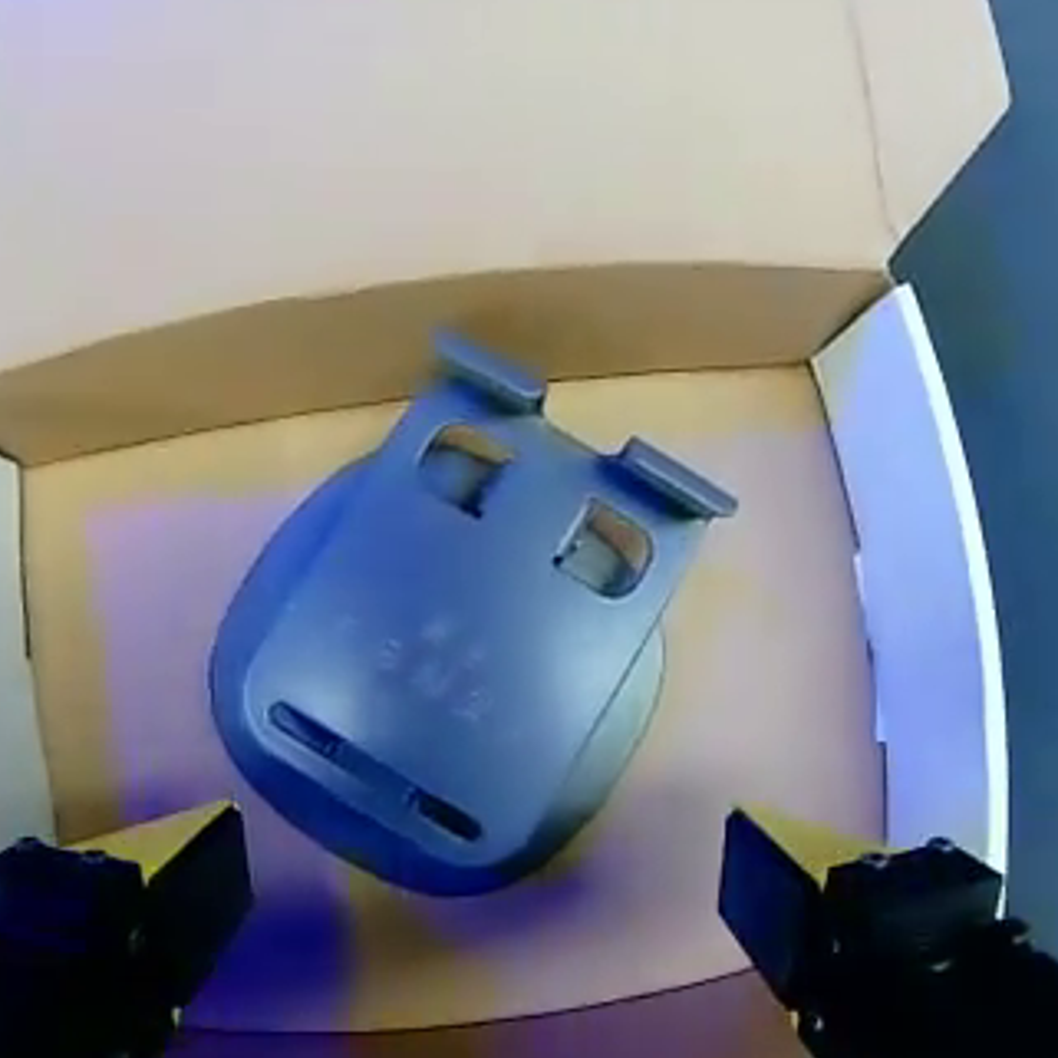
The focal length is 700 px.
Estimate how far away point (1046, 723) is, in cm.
13.8
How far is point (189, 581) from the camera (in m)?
0.134
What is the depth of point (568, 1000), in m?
0.127
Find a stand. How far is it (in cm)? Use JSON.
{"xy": [443, 670], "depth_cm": 11.0}
